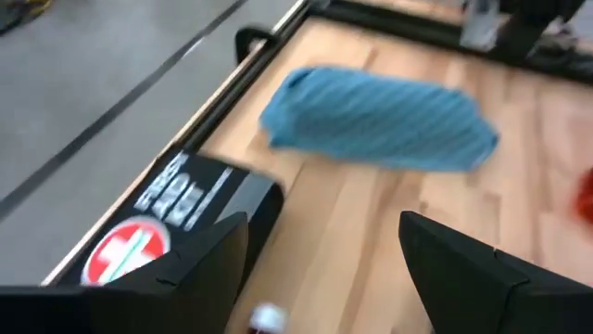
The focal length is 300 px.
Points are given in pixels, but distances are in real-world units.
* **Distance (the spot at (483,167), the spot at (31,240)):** 159 cm
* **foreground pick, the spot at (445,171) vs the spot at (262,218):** The spot at (262,218)
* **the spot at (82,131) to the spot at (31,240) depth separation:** 37 cm
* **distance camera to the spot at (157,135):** 156 cm
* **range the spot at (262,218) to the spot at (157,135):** 148 cm
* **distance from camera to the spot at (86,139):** 155 cm
